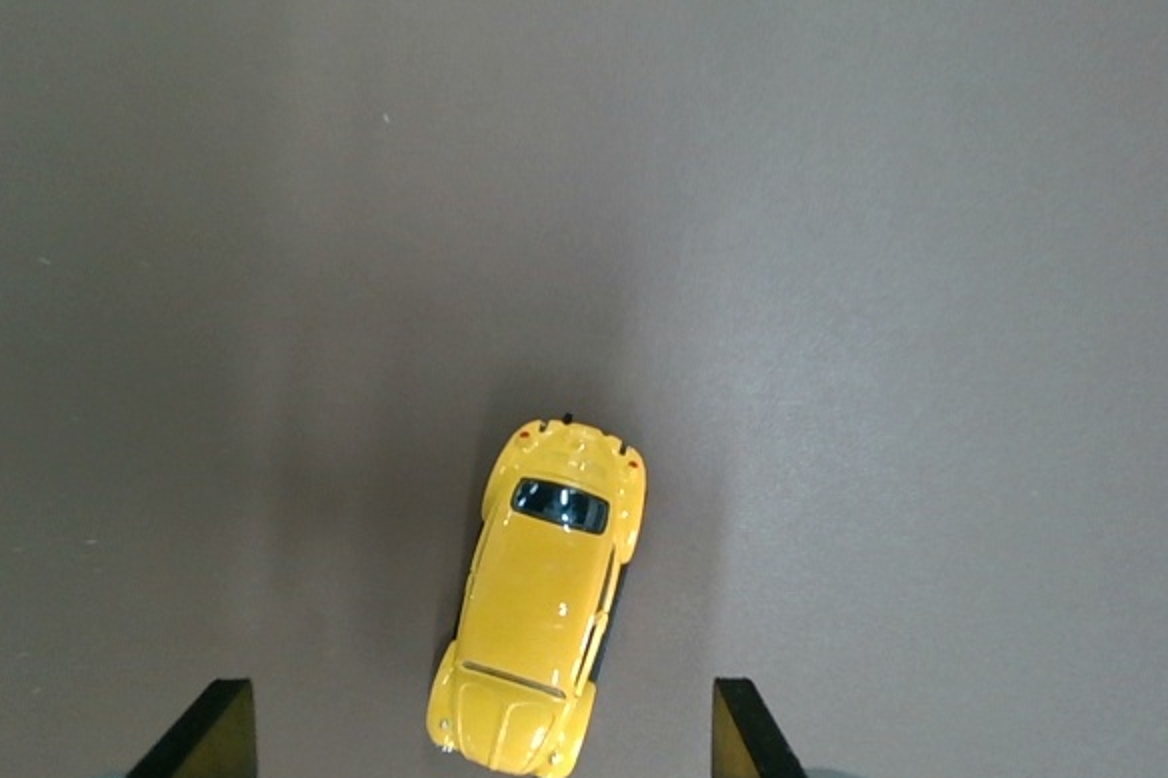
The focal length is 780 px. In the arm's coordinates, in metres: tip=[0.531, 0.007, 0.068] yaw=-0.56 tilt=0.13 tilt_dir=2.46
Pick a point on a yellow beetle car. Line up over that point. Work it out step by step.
Yellow beetle car: pixel (513, 693)
Where the gripper would land: (517, 619)
Error right in the picture ≈ -0.003 m
Error up in the picture ≈ -0.024 m
Picture right, in the arm's axes = (cos(yaw), sin(yaw)) = (cos(-0.56), sin(-0.56)) = (0.847, -0.531)
Picture up, in the arm's axes = (-sin(yaw), cos(yaw)) = (0.531, 0.847)
Move = error right × picture right + error up × picture up = -0.003 × (0.847, -0.531) + (-0.024) × (0.531, 0.847) = (-0.015, -0.019) m
New position = tip + move = (0.531, 0.007) + (-0.015, -0.019) = (0.516, -0.012) m
Length of the move = √((-0.015)² + (-0.019)²) = 0.024 m
Lined up before the move (within 0.02 m)? 0.024 ≥ 0.02, so no
